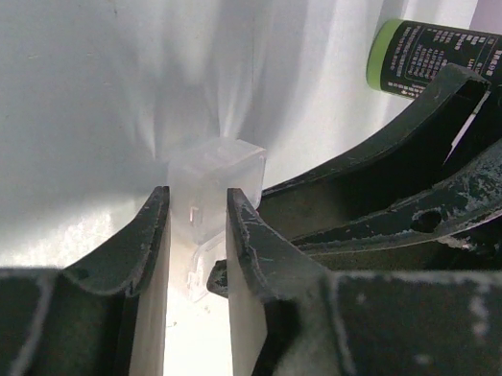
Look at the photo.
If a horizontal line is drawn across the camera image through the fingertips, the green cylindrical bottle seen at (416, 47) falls above it.
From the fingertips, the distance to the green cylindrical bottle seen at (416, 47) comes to 185 mm.
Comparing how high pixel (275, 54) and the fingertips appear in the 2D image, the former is higher.
